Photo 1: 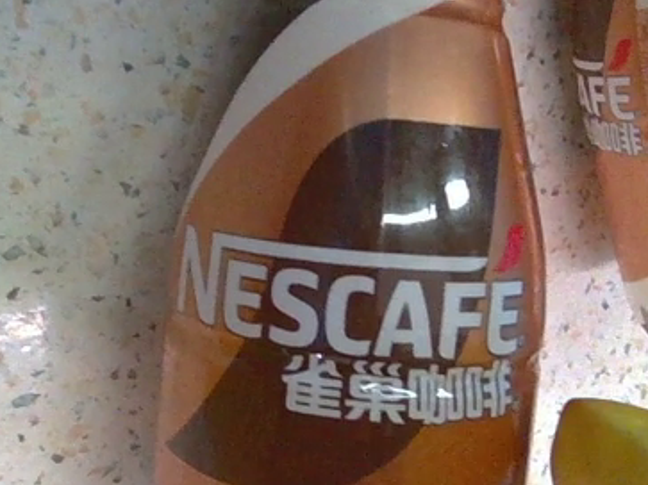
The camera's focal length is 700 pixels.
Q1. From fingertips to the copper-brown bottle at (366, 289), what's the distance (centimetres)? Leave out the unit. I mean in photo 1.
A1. 3

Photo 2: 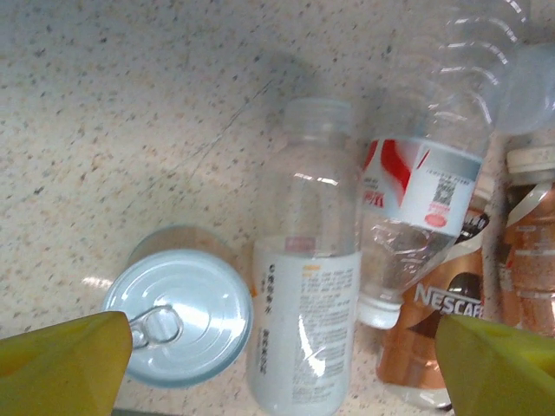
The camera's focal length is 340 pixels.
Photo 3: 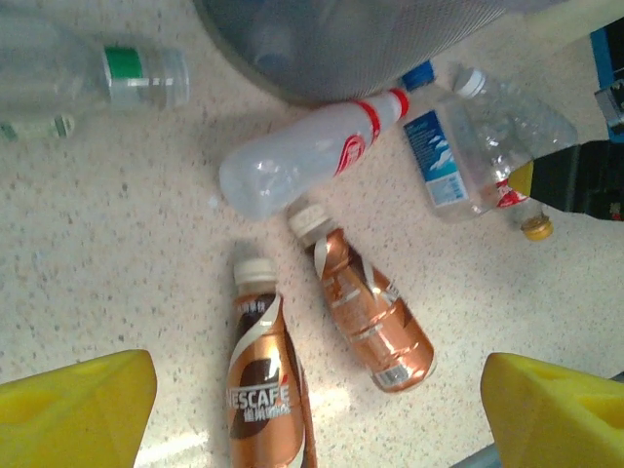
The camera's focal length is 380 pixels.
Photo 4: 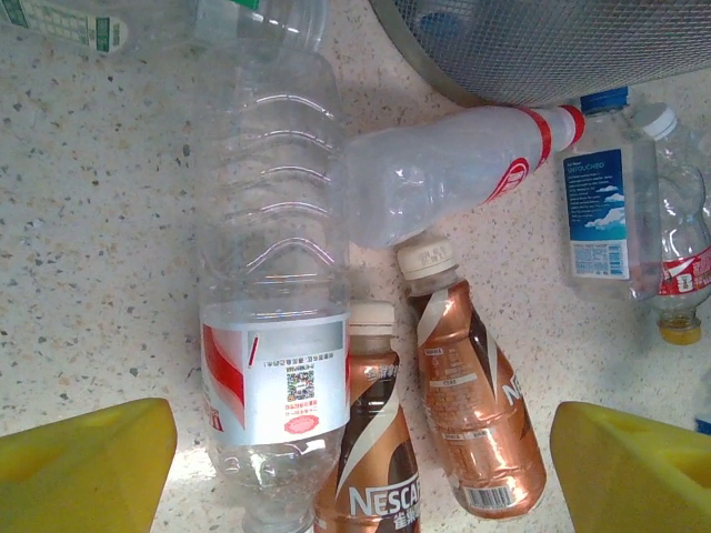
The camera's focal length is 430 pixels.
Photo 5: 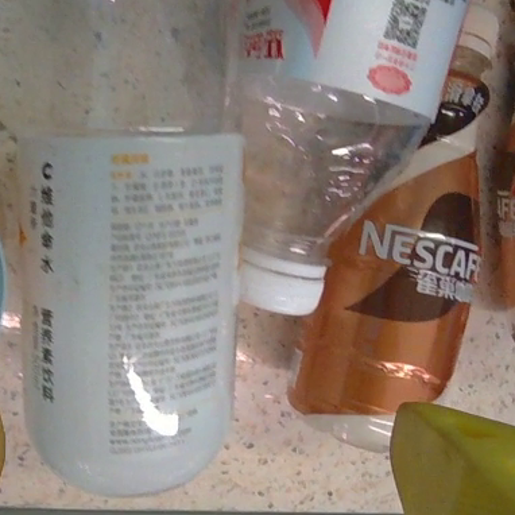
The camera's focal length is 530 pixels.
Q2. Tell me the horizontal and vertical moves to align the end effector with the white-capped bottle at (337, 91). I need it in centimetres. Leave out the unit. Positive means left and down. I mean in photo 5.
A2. [-4, -4]

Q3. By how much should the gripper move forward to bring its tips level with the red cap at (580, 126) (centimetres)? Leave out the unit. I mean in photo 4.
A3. 25

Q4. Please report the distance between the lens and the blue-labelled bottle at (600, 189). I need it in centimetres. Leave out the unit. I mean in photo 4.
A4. 30

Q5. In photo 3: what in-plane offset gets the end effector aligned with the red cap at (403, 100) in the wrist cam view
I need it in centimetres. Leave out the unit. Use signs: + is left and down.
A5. [-8, -2]

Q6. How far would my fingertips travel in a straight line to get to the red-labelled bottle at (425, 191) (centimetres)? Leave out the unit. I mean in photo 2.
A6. 14

